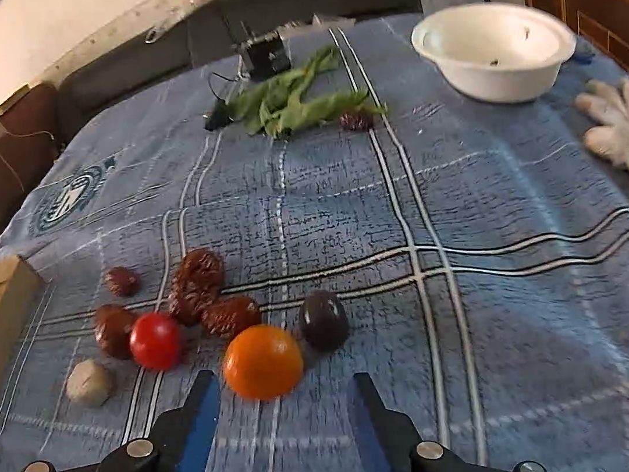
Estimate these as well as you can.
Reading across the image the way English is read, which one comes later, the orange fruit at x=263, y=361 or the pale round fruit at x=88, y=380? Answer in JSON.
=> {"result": "the orange fruit"}
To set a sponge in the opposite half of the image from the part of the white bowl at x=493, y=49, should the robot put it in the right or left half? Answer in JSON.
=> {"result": "left"}
